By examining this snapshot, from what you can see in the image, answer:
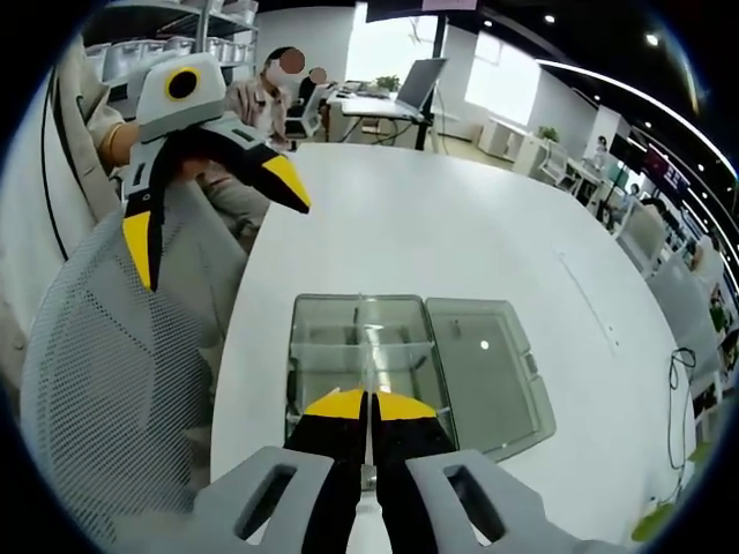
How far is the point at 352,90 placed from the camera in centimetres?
234.9

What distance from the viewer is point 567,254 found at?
0.41m

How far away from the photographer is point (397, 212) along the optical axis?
0.41 m

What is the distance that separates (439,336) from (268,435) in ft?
0.58

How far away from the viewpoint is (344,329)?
0.24 metres

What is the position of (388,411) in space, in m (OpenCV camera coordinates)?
(0.007, 0.051, 0.086)

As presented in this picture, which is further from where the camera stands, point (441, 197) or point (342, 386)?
point (441, 197)

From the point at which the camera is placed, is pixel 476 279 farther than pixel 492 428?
Yes

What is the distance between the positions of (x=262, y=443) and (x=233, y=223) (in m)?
0.95

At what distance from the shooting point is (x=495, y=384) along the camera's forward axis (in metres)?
0.19

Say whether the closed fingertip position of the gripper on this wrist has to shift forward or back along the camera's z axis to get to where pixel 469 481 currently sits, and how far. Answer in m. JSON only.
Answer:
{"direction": "back", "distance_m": 0.081}

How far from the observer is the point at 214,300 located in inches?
9.54

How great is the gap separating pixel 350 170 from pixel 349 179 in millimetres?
54

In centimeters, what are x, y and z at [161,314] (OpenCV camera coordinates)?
(-19.6, 3.0, 16.5)

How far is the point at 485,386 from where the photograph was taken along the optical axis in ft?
0.62

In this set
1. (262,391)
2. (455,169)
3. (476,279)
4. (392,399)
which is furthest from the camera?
(455,169)

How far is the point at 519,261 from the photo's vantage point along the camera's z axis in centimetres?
36.3

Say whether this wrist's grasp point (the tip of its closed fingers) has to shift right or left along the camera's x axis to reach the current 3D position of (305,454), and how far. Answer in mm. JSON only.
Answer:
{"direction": "left", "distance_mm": 23}

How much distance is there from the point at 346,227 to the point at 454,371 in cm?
25.4

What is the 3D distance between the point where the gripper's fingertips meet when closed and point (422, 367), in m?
0.09

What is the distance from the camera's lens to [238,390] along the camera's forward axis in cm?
18.4

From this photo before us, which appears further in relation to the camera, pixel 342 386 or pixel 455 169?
pixel 455 169

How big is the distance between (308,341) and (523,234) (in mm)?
456

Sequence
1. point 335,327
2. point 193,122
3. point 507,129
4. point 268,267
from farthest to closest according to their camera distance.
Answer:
point 507,129
point 268,267
point 335,327
point 193,122

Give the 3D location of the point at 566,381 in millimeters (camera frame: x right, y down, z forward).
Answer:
(248, 125, 216)

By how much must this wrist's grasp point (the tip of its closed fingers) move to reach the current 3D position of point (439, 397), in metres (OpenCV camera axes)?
(0.051, 0.030, 0.048)

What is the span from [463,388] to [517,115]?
18.357ft
